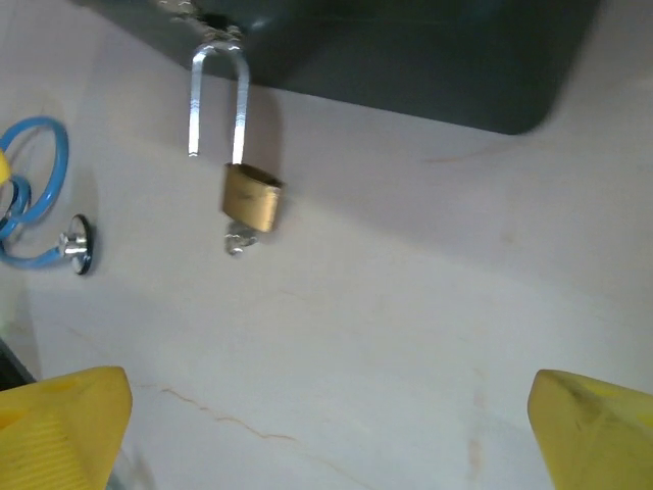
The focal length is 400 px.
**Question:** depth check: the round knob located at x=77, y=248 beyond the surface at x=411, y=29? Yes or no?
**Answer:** Yes.

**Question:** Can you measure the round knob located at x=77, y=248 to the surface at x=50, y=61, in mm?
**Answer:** Around 263 mm, point to point.

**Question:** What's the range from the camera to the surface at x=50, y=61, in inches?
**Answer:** The surface at x=50, y=61 sits about 17 in away.

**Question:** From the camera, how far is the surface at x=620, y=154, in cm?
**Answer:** The surface at x=620, y=154 sits about 13 cm away.

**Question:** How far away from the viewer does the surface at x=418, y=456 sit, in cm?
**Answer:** I'd say 15 cm.

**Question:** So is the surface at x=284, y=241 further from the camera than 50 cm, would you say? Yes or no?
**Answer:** No.

